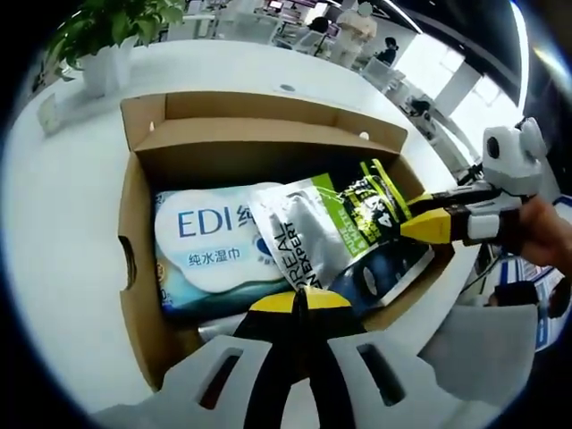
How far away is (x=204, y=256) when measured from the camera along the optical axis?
0.107m

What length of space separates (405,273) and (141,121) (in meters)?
0.273

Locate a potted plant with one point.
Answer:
(107, 36)

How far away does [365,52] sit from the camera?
2354 mm

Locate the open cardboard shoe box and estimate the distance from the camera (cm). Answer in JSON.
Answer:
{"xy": [268, 107], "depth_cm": 26.1}

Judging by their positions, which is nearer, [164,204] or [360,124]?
[164,204]

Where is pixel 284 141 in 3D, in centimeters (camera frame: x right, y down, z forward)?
(-0.8, -5.3, 14.5)

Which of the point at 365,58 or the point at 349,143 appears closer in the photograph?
the point at 349,143

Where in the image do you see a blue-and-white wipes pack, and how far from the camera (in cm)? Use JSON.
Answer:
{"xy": [206, 237], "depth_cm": 11.2}

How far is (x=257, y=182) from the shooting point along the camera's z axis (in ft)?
0.553

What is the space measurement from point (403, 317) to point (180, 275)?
26.6 centimetres

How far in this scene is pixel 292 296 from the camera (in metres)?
0.104

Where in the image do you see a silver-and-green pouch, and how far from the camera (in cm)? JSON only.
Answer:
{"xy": [295, 232], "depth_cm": 13.5}

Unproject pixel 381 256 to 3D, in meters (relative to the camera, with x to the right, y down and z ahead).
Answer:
(0.076, 0.042, 0.149)

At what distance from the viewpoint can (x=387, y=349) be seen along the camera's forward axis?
47mm

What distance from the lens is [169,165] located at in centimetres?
11.4

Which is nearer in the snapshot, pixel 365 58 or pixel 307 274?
pixel 307 274

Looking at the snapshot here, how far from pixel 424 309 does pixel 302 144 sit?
29.5cm

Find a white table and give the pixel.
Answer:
[54,206]

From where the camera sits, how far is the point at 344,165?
0.199 metres

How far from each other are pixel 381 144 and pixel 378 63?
3.195 m

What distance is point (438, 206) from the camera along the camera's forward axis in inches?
6.45
